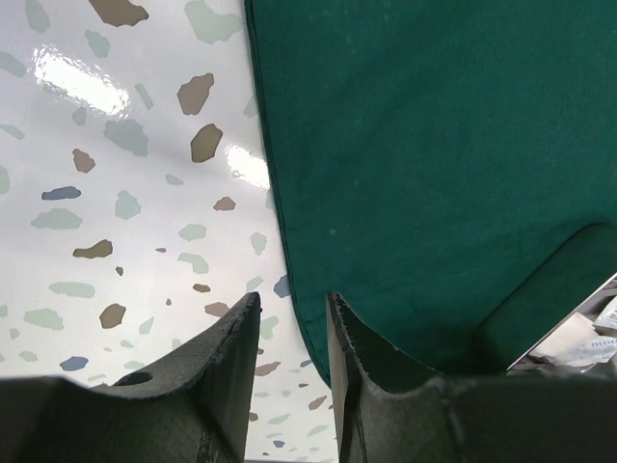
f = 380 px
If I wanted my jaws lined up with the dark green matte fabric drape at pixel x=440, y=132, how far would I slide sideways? 7.8 centimeters right
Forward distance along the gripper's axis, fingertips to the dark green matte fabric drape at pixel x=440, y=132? 9.7 centimeters
